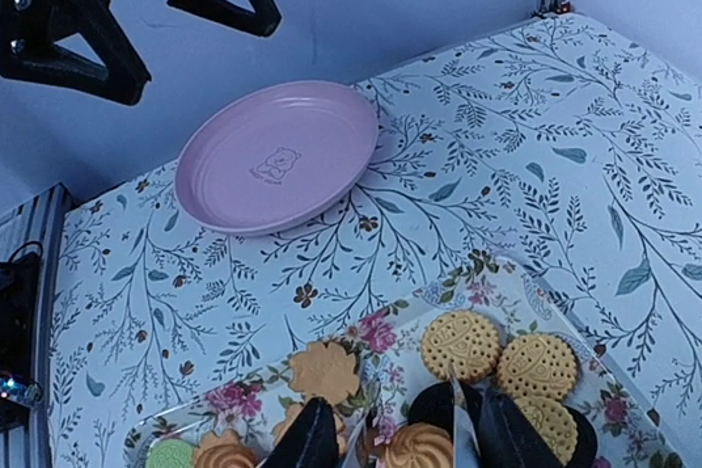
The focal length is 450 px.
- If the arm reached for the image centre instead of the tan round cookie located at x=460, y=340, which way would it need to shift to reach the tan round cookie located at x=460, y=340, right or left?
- right
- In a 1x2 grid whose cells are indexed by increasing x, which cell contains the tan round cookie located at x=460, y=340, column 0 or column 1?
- column 1
